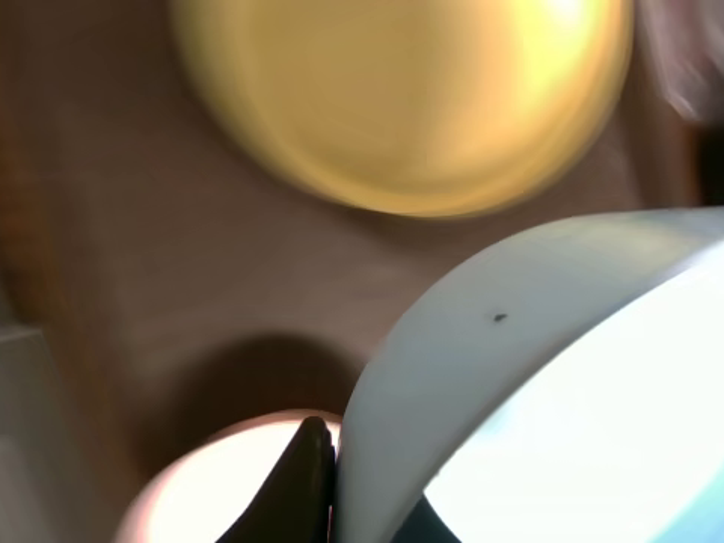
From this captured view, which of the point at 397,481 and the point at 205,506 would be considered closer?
the point at 397,481

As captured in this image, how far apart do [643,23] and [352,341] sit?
0.684 feet

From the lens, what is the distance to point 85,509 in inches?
8.71

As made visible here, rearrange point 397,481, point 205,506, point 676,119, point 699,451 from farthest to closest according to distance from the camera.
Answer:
point 676,119
point 205,506
point 699,451
point 397,481

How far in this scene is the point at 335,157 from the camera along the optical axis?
0.745 ft

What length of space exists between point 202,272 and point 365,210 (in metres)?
0.08

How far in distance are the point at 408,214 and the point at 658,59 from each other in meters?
0.14

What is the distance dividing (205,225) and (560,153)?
0.554 ft

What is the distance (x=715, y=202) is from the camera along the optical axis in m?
0.26

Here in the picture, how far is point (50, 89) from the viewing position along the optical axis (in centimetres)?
21.2

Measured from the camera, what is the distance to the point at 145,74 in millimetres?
217

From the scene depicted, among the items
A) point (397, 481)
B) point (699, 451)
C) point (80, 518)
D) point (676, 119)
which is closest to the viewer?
point (397, 481)

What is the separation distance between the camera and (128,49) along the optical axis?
0.21m

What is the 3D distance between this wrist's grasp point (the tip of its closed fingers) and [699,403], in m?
0.09

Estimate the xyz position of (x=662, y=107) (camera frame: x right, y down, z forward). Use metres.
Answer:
(0.148, -0.081, 0.248)

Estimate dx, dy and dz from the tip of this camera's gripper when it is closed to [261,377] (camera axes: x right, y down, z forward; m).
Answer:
(-0.043, 0.018, 0.142)

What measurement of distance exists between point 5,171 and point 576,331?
247 millimetres

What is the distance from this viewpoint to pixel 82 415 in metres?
0.23

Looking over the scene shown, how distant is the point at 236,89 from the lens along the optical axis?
218 mm

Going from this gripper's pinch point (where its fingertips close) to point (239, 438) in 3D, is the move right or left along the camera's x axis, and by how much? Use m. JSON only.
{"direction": "left", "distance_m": 0.043}

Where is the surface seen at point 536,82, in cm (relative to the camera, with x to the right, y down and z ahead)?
(8.2, -9.0, 23.6)

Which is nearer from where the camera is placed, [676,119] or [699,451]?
[699,451]

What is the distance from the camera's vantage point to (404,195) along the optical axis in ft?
0.76

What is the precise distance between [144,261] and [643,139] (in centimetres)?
25.0

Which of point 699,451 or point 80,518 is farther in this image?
point 80,518

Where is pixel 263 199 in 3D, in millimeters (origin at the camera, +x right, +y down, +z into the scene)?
(-47, -34, 229)

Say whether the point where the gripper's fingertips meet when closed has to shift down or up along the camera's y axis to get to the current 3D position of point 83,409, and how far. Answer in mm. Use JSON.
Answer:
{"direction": "down", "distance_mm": 32}
